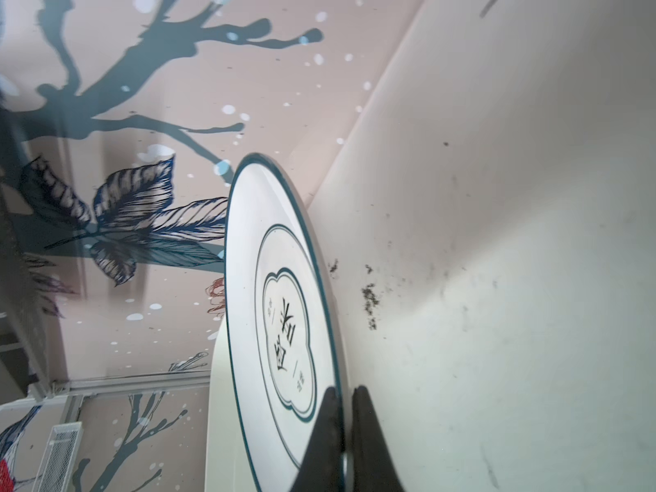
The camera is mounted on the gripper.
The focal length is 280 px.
> In terms of distance from the camera, does the surface at (231,295) exceed the surface at (620,178)? Yes or no?
yes
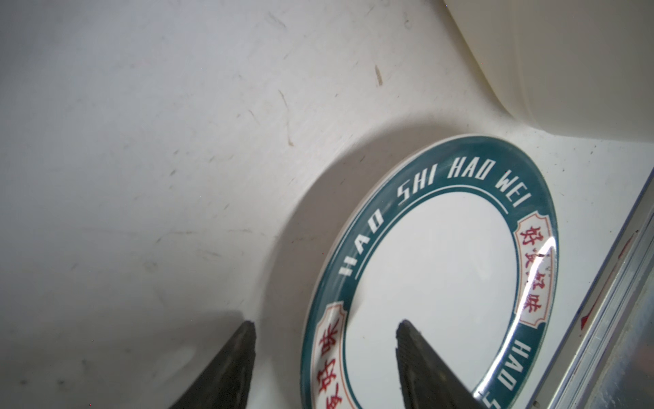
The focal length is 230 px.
> In terms of distance from the camera, does the surface at (97,106) exceed the surface at (356,285)? Yes or no?
no
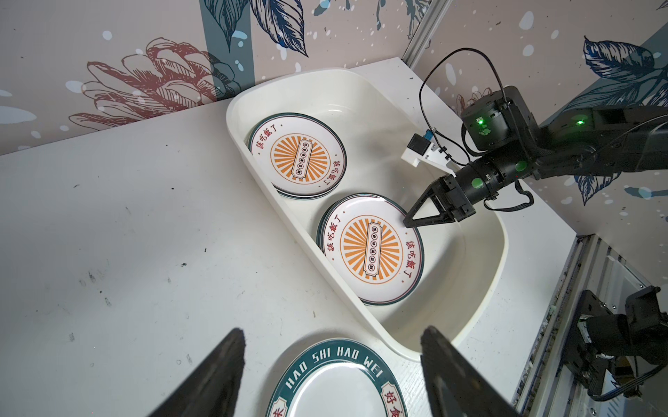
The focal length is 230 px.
> In terms of distance from the camera, does the surface at (499,229) exceed the surface at (55,321)? Yes or no?
yes
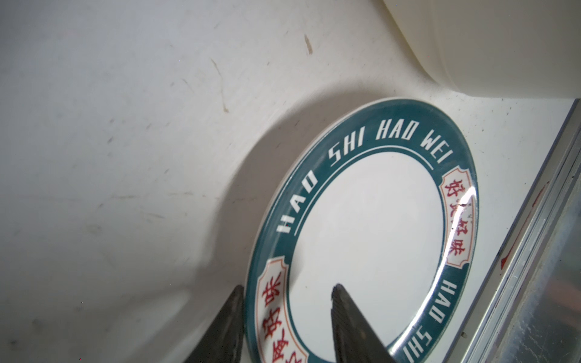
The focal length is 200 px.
> In terms of distance from the camera, does the surface at (342,47) exceed the surface at (387,292)? Yes or no?
no
